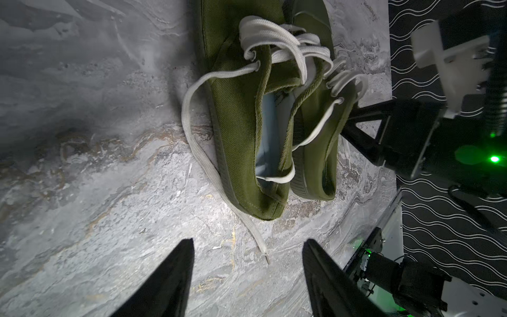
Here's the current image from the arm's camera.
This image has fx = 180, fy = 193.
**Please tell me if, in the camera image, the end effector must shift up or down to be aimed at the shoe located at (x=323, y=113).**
up

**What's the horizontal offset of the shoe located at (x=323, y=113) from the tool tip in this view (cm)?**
8.0 right

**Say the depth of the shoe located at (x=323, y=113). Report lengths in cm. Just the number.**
19.3

